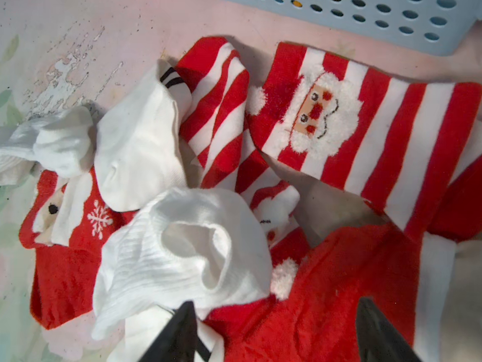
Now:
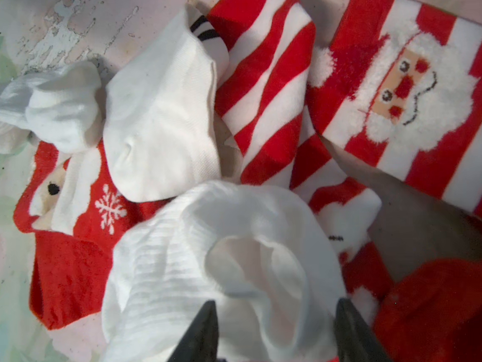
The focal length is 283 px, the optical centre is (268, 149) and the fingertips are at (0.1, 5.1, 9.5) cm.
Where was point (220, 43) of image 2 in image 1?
[185, 87]
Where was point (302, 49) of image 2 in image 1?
[239, 89]
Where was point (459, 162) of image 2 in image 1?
[352, 162]
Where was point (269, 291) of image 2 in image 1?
[210, 257]
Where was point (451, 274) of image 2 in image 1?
[341, 237]
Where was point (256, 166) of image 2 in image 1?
[209, 176]
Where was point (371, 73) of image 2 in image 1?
[293, 102]
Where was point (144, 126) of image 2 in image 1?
[126, 152]
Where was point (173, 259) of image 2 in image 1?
[146, 246]
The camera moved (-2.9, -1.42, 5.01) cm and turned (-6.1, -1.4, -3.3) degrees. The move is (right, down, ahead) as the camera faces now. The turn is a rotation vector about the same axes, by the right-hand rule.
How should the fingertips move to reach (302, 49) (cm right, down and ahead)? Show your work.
In image 1: (239, 89)
Lens distortion: small
Corrected for the turn = (239, 89) rotated by (6.1, 1.4, 3.3) degrees = (250, 55)
Parallax in x = 250 − 302 = -52 px
Pixels from centre = 250 − 268 = -18 px
Depth = (focal length × move right − pixels from centre × move ahead) / parallax = (283 × (-2.9) − (-18) × 5.01) / (-52) = (-820.7 − (-90.18)) / (-52) = -730.52 / (-52) = 14.0 cm
Right of the camera ≈ 1.7 cm
Down from the camera ≈ -4.6 cm
Offset = (right, down, depth) − fingertips = (1.7, -4.6, 14.0) − (0.1, 5.1, 9.5) = (1.6, -9.7, 4.5) cm
Between the fingers? no
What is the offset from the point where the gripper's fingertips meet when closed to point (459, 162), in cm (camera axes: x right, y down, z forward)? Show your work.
In image 1: (352, 162)
Lens distortion: small
Corrected for the turn = (352, 162) rotated by (6.1, 1.4, 3.3) degrees = (360, 137)
Parallax in x = 360 − 459 = -99 px
Pixels from centre = 360 − 268 = 92 px
Depth = (focal length × move right − pixels from centre × move ahead) / parallax = (283 × (-2.9) − 92 × 5.01) / (-99) = (-820.7 − 460.92) / (-99) = -1281.62 / (-99) = 12.9 cm
Right of the camera = (x − centre x) × depth / focal length = (459 − 268) × 12.9 / 283 = 8.7 cm
Down from the camera = (y − centre y) × depth / focal length = (162 − 149) × 12.9 / 283 = 0.6 cm
Offset = (right, down, depth) − fingertips = (8.7, 0.6, 12.9) − (0.1, 5.1, 9.5) = (8.6, -4.5, 3.4) cm
Between the fingers? no
